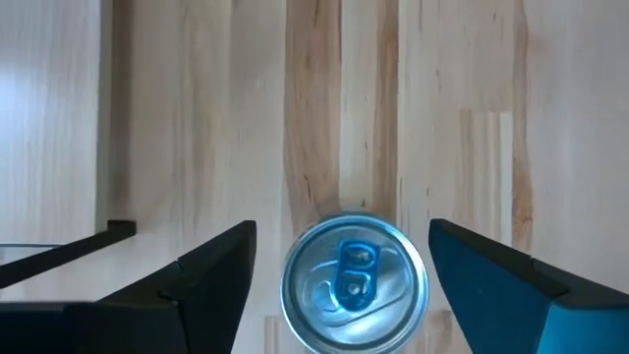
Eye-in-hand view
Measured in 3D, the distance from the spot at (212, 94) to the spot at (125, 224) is 4.7 inches.
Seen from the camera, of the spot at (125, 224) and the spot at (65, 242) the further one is the spot at (125, 224).
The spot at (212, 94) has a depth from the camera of 9.8 inches.
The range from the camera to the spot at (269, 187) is 9.7 inches.
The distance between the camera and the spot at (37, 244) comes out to 8.0 inches.
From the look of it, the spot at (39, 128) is 8.1 inches from the camera.
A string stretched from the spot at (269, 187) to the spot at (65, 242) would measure 5.4 inches.
